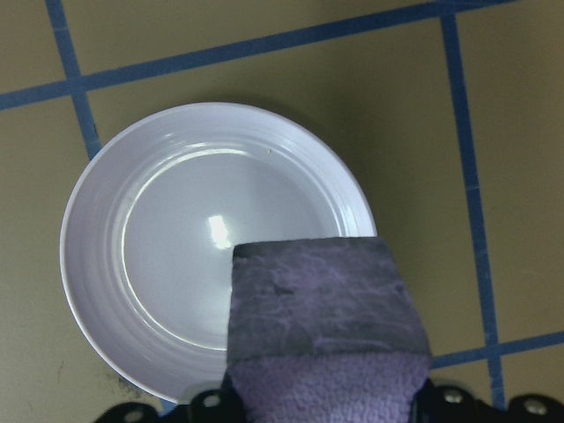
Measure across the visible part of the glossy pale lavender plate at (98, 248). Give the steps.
Real size: about 18.9 cm
Edges: (84, 336), (304, 129)
Size in the image = sqrt((304 - 84)^2 + (336 - 129)^2) = 302 px
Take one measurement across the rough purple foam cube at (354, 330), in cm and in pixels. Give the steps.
Real size: about 6.0 cm
Edges: (228, 330), (424, 330)
Size in the image = 424 - 228 = 196 px
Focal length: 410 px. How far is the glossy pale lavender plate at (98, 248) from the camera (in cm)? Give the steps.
Distance from the camera = focal length * real size / size in the image = 410 * 18.9 / 302 = 25.7 cm
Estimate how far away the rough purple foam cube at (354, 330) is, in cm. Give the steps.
Distance from the camera = focal length * real size / size in the image = 410 * 6.0 / 196 = 12.6 cm
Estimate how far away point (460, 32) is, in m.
0.257
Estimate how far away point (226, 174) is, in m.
0.265
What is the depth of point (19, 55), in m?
0.254
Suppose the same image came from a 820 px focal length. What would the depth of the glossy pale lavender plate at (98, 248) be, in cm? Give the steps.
Distance from the camera = focal length * real size / size in the image = 820 * 18.9 / 302 = 51.3 cm
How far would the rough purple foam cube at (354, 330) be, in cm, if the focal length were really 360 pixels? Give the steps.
Distance from the camera = focal length * real size / size in the image = 360 * 6.0 / 196 = 11.0 cm
